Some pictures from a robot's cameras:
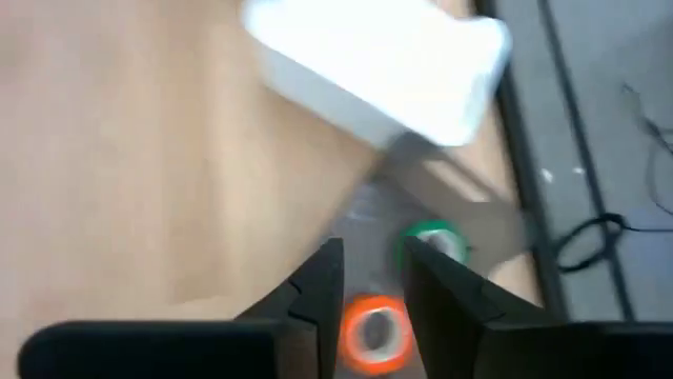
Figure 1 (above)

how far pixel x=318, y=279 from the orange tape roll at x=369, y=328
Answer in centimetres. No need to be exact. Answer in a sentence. It comes to 23 centimeters.
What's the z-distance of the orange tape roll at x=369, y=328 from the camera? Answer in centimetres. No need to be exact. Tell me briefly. Maybe 28 centimeters.
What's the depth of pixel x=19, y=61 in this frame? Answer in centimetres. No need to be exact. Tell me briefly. 28 centimeters from the camera.
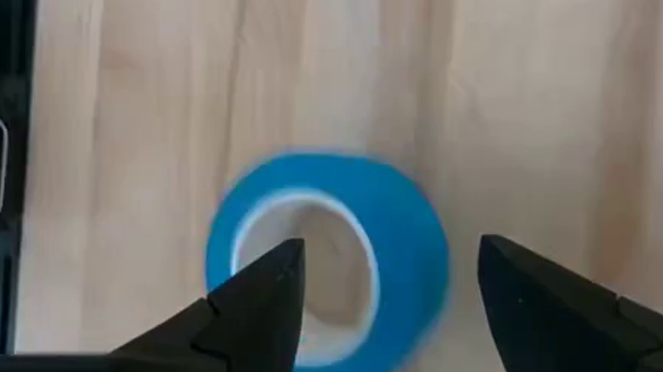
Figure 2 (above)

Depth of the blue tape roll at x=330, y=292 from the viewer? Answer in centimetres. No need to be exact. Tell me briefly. Around 14 centimeters.
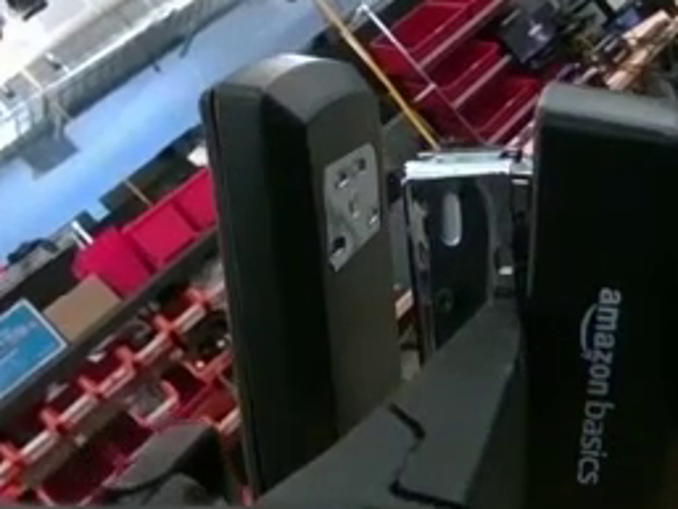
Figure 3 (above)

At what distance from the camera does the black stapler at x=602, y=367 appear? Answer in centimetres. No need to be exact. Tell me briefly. Looks like 10 centimeters.
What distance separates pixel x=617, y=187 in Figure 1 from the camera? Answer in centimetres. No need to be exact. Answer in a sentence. It's 154 centimeters away.
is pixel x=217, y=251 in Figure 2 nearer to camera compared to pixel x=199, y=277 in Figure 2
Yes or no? Yes.
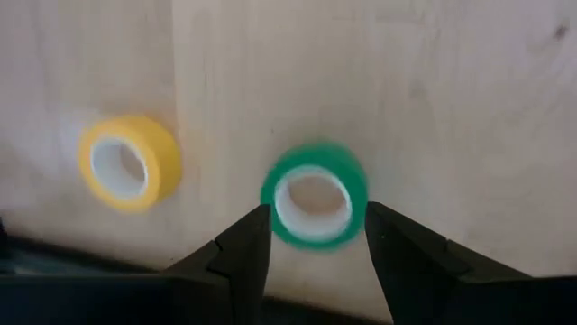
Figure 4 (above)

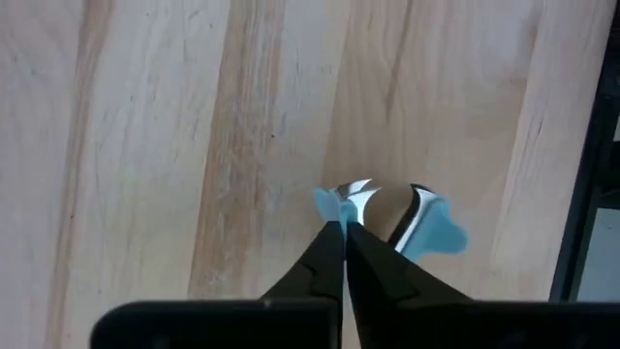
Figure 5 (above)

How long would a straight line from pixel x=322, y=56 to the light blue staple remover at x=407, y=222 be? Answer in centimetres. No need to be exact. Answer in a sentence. My estimate is 7 centimeters.
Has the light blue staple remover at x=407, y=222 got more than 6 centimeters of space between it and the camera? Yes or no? Yes.
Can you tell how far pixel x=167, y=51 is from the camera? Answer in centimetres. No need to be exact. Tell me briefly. 11 centimeters.
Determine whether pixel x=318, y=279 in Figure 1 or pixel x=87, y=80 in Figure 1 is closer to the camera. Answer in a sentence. That's pixel x=318, y=279 in Figure 1.
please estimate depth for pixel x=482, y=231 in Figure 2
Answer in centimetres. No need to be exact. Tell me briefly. Roughly 12 centimeters.
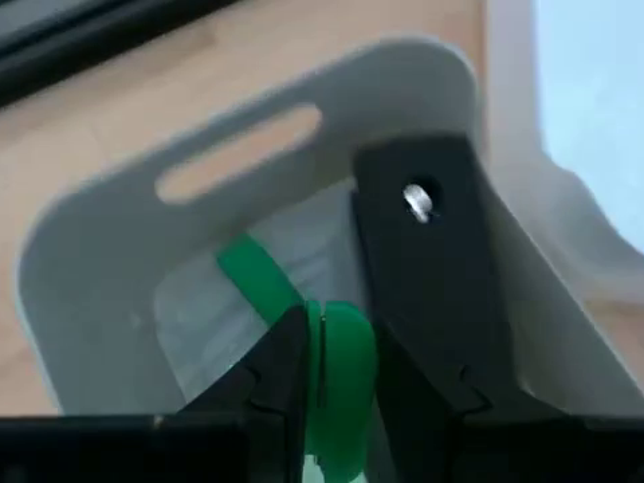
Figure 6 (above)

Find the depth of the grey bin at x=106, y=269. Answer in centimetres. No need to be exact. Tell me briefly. Roughly 15 centimeters.
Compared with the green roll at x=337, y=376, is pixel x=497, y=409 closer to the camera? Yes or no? Yes.
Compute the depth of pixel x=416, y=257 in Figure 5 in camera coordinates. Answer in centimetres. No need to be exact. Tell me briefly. Estimated at 13 centimeters.
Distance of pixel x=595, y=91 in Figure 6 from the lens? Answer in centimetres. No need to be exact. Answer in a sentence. The depth is 23 centimeters.
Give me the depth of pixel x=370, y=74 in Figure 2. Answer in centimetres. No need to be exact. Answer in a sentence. That's 13 centimeters.
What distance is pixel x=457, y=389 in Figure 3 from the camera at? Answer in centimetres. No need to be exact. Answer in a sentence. Pixel x=457, y=389 in Figure 3 sits about 8 centimeters away.
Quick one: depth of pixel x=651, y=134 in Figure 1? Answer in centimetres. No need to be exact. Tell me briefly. Roughly 165 centimeters from the viewpoint.
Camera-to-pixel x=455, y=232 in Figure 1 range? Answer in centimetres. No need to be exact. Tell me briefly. Close to 31 centimeters.
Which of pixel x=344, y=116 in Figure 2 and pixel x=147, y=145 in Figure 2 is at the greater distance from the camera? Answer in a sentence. My answer is pixel x=147, y=145 in Figure 2.
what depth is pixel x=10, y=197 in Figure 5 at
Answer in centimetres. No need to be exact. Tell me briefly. 10 centimeters, roughly.
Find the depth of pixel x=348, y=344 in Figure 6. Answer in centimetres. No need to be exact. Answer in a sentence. I'd estimate 9 centimeters.
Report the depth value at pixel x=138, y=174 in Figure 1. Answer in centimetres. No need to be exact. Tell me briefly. 28 centimeters from the camera.
